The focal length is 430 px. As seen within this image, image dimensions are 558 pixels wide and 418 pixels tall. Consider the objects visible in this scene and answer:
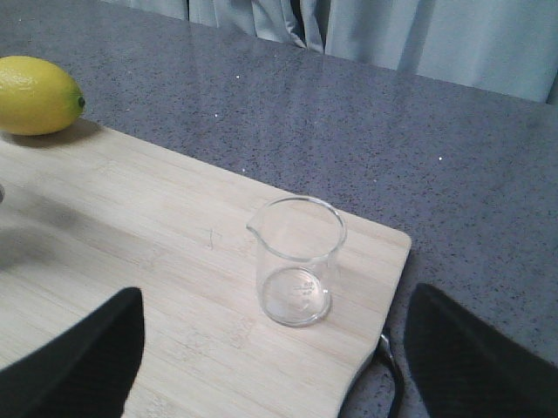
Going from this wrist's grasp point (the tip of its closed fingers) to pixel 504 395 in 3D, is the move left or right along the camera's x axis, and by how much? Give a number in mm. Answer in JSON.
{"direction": "right", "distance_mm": 36}

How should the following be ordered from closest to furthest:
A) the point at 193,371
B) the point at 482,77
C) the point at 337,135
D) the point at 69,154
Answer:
the point at 193,371 → the point at 69,154 → the point at 337,135 → the point at 482,77

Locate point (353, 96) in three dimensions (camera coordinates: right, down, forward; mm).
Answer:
(86, -125, 517)

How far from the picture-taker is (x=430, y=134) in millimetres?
459

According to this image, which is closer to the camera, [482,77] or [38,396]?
[38,396]

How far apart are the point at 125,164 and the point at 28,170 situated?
0.072 meters

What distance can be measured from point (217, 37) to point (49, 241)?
0.443m

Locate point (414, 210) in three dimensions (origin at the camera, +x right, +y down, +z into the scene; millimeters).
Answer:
(112, 9, 360)

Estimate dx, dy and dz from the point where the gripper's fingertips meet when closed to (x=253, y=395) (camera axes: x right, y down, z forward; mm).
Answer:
(-15, 66, 97)

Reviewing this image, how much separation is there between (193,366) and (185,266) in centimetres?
7.0

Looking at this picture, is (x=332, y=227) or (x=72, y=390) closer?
(x=72, y=390)

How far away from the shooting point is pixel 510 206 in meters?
0.371

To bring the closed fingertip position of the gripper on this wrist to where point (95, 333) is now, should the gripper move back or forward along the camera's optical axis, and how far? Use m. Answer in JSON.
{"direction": "back", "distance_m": 0.030}

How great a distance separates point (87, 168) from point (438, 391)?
322mm

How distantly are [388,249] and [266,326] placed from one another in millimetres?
105

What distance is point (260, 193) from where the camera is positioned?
336mm

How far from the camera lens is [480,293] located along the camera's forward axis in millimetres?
296

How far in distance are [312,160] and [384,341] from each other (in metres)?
0.203

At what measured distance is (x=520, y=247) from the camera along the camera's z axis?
0.334 meters

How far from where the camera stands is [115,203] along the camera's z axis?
317 mm

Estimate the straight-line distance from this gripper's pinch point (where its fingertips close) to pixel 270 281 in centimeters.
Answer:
11.3

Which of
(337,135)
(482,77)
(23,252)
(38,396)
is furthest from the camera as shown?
(482,77)

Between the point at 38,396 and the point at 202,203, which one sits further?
the point at 202,203

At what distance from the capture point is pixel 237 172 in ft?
1.261

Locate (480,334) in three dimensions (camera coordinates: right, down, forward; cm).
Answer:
(4.0, 2.7, 8.7)

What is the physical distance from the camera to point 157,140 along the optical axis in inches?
16.37

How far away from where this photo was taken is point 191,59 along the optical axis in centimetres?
56.7
